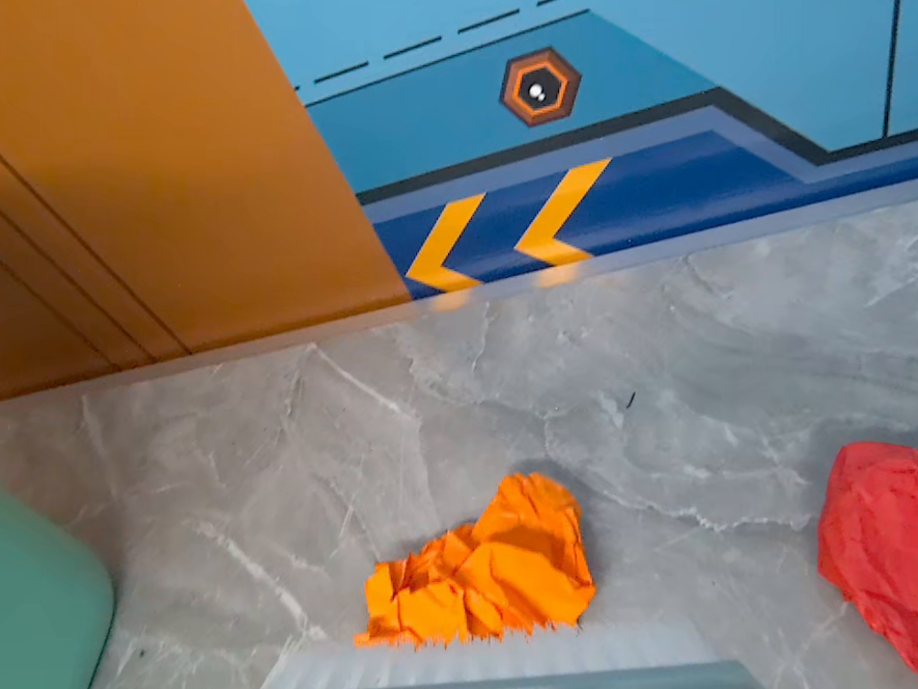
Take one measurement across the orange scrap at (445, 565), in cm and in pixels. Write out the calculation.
True span ≈ 10.7 cm
Edges: (370, 578), (582, 543)
Span in pixels = √((582 − 370)² + (578 − 543)²) = 215 px
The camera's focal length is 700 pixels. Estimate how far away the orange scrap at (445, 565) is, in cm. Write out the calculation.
Distance = focal length × true span / span in pixels = 700 × 10.7 / 215 = 34.8 cm
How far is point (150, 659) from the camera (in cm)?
39.6
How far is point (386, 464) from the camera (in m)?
0.421
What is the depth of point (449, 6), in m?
0.370
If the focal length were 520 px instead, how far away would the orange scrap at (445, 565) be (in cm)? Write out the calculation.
Distance = focal length × true span / span in pixels = 520 × 10.7 / 215 = 25.9 cm
